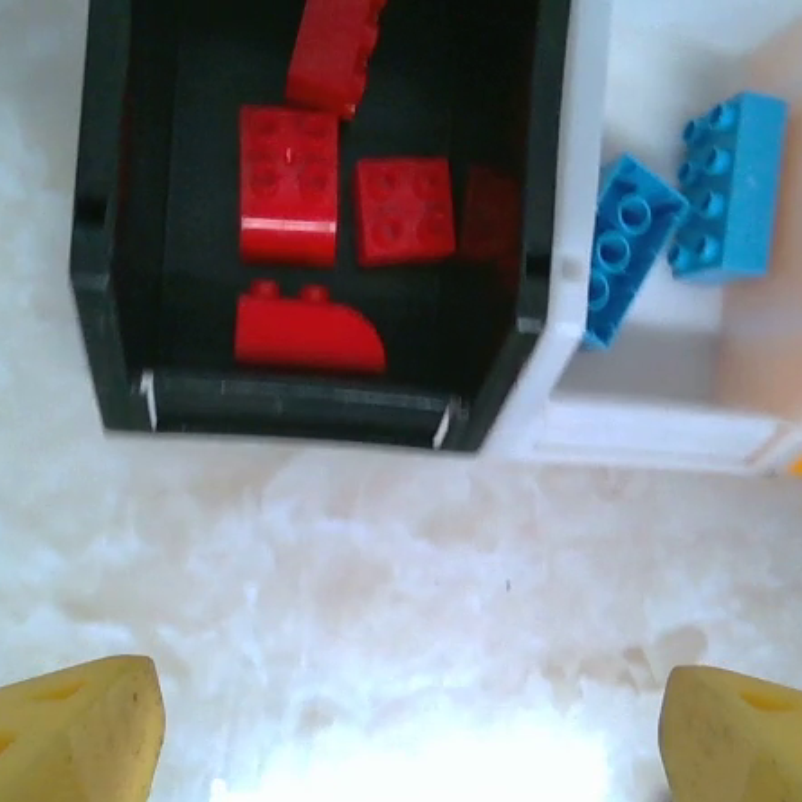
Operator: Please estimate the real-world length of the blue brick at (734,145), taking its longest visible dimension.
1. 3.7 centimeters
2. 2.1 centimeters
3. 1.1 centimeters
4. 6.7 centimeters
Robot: 4
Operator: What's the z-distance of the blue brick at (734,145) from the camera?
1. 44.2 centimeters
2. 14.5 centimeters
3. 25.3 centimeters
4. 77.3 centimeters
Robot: 3
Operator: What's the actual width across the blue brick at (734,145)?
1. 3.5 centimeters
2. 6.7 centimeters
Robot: 1
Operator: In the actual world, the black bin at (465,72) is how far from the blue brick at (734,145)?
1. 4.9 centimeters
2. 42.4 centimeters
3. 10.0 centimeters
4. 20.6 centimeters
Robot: 3
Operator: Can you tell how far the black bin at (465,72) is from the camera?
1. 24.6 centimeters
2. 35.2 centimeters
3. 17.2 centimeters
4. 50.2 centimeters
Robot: 1
